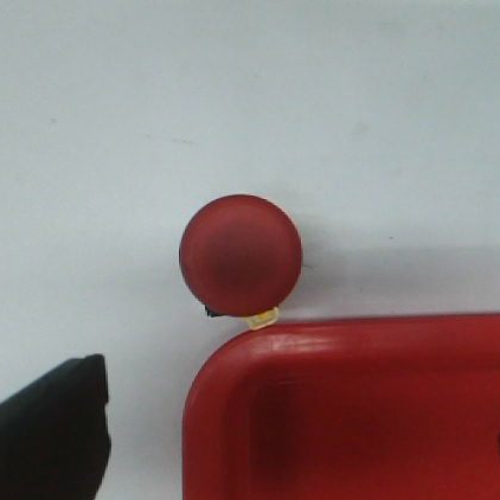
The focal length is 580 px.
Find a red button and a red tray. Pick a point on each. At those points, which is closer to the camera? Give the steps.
Red button: pixel (239, 255), depth ≈ 18.0 cm
Red tray: pixel (343, 438), depth ≈ 25.0 cm
Comparison: 18.0 < 25.0
Closer to the camera: red button
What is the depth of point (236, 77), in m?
0.27
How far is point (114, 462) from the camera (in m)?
0.24
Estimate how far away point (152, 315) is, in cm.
24.7
